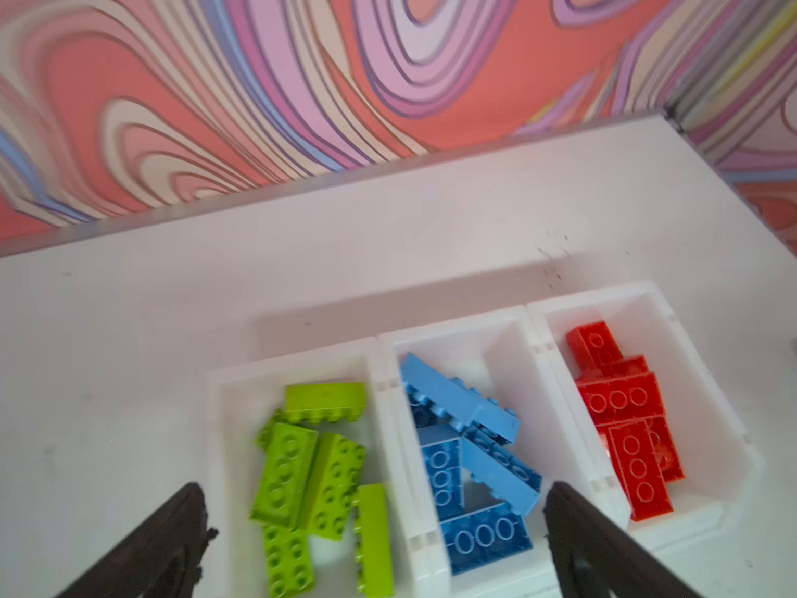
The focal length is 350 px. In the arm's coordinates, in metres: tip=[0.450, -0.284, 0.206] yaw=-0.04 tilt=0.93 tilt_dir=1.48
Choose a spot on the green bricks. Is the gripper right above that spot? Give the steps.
Green bricks: pixel (301, 473)
Where the gripper would land: (353, 498)
Error right in the picture ≈ -0.040 m
Error up in the picture ≈ 0.015 m
Picture right, in the arm's axes = (cos(yaw), sin(yaw)) = (cos(-0.04), sin(-0.04)) = (0.999, -0.040)
Picture up, in the arm's axes = (-sin(yaw), cos(yaw)) = (0.040, 0.999)
Move = error right × picture right + error up × picture up = -0.040 × (0.999, -0.040) + 0.015 × (0.040, 0.999) = (-0.039, 0.017) m
Target = tip + move = (0.450, -0.284) + (-0.039, 0.017) = (0.411, -0.267) m
Distance to move = √((-0.039)² + 0.017²) = 0.043 m
Lined up (within 0.02 m)? 0.043 ≥ 0.02, so no
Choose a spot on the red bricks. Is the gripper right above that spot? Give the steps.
Red bricks: pixel (629, 433)
Where the gripper would land: (353, 498)
Error right in the picture ≈ 0.216 m
Error up in the picture ≈ 0.041 m
Picture right, in the arm's axes = (cos(yaw), sin(yaw)) = (cos(-0.04), sin(-0.04)) = (0.999, -0.040)
Picture up, in the arm's axes = (-sin(yaw), cos(yaw)) = (0.040, 0.999)
Move = error right × picture right + error up × picture up = 0.216 × (0.999, -0.040) + 0.041 × (0.040, 0.999) = (0.217, 0.032) m
Target = tip + move = (0.450, -0.284) + (0.217, 0.032) = (0.667, -0.252) m
Distance to move = √(0.217² + 0.032²) = 0.219 m
Lined up (within 0.02 m)? 0.219 ≥ 0.02, so no
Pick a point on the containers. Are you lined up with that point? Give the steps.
Containers: pixel (456, 324)
Where the gripper would land: (353, 498)
Error right in the picture ≈ 0.075 m
Error up in the picture ≈ 0.111 m
Picture right, in the arm's axes = (cos(yaw), sin(yaw)) = (cos(-0.04), sin(-0.04)) = (0.999, -0.040)
Picture up, in the arm's axes = (-sin(yaw), cos(yaw)) = (0.040, 0.999)
Move = error right × picture right + error up × picture up = 0.075 × (0.999, -0.040) + 0.111 × (0.040, 0.999) = (0.079, 0.108) m
Target = tip + move = (0.450, -0.284) + (0.079, 0.108) = (0.529, -0.176) m
Distance to move = √(0.079² + 0.108²) = 0.134 m
Lined up (within 0.02 m)? 0.134 ≥ 0.02, so no
